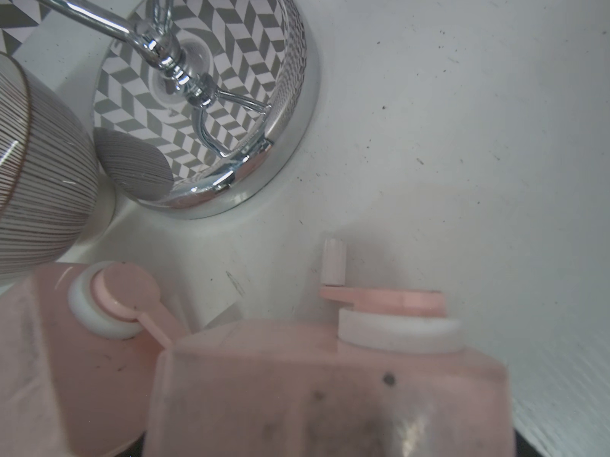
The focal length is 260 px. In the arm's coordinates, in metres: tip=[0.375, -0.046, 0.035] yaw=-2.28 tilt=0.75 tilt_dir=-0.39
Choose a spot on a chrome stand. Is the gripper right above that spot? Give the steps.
Chrome stand: at (209, 118)
Where the gripper would land: (322, 358)
Error right in the picture ~ -0.060 m
Error up in the picture ~ 0.119 m
Picture right, in the arm's axes = (cos(yaw), sin(yaw)) = (cos(-2.28), sin(-2.28)) = (-0.651, -0.759)
Picture up, in the arm's axes = (-sin(yaw), cos(yaw)) = (0.759, -0.651)
Move = error right * picture right + error up * picture up = -0.060 * (-0.651, -0.759) + 0.119 * (0.759, -0.651) = (0.129, -0.032) m
Target = tip + move = (0.375, -0.046) + (0.129, -0.032) = (0.504, -0.078) m
Length of the move = sqrt(0.129**2 + (-0.032)**2) = 0.133 m
Lined up (within 0.02 m)? 0.133 >= 0.02, so no
